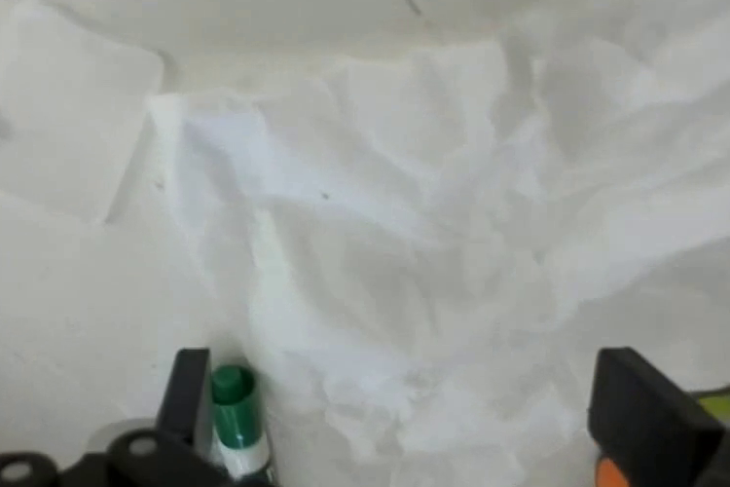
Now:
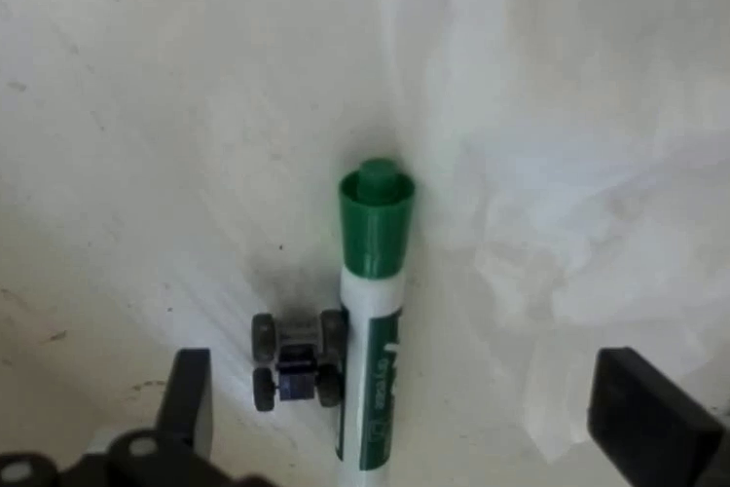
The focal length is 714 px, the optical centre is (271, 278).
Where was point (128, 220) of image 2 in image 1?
[54, 416]
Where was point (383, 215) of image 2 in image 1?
[235, 409]
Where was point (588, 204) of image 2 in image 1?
[395, 380]
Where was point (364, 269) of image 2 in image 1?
[232, 442]
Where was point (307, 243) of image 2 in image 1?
hidden
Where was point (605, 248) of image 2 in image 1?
[421, 405]
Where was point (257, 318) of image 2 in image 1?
hidden
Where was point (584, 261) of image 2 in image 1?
[408, 414]
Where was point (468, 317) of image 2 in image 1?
[332, 457]
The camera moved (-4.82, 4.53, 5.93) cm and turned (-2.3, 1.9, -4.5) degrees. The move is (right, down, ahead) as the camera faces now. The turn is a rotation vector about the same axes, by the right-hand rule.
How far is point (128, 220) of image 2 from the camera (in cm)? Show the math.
Same point in image 1: (54, 416)
Lens distortion: small
With the camera's turn undone = (54, 416) rotated by (2.3, -1.9, 4.5) degrees = (20, 369)
Parallax in y = 369 - 220 = 149 px
Pixels from centre = 369 - 278 = 91 px
Depth = (focal length * move down - pixels from centre * move ahead) / parallax = (714 * 4.53 - 91 * 5.93) / 149 = (3234.42 - 539.63) / 149 = 2694.79 / 149 = 18.1 cm
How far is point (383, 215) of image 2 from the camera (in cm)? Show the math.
Same point in image 1: (235, 409)
Lens distortion: small
With the camera's turn undone = (235, 409) rotated by (2.3, -1.9, 4.5) degrees = (203, 376)
Parallax in x = 203 - 383 = -180 px
Pixels from centre = 203 - 271 = -68 px
Depth = (focal length * move right - pixels from centre * move ahead) / parallax = (714 * (-4.82) - (-68) * 5.93) / (-180) = (-3441.48 - (-403.24)) / (-180) = -3038.24 / (-180) = 16.9 cm
